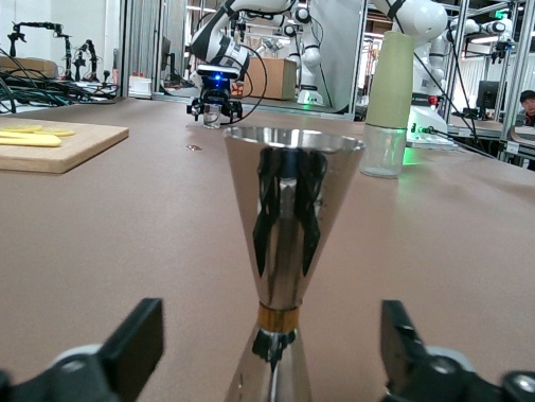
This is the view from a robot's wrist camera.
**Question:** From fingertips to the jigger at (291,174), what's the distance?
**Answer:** I'd put it at 7.3 cm.

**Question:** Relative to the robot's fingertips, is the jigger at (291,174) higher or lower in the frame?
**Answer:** The jigger at (291,174) is higher in the frame.

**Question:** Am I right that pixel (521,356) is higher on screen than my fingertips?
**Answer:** No.

